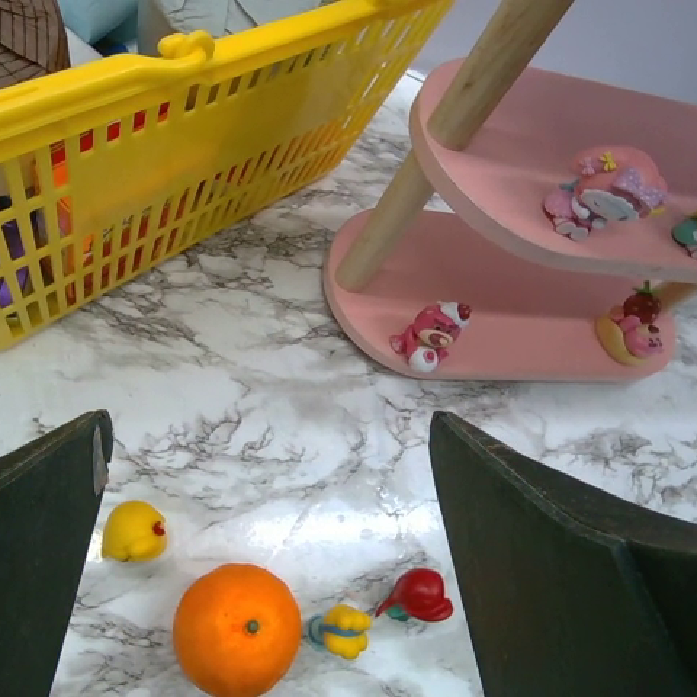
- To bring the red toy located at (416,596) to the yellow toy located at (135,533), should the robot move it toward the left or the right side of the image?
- Left
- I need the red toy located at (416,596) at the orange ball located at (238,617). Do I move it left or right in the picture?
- Left
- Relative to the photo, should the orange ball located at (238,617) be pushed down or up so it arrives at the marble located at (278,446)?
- Up
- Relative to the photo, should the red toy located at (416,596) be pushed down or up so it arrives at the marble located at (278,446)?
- Up
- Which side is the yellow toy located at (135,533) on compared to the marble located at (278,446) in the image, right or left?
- Left
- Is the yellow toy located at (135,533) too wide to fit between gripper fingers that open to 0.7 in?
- Yes
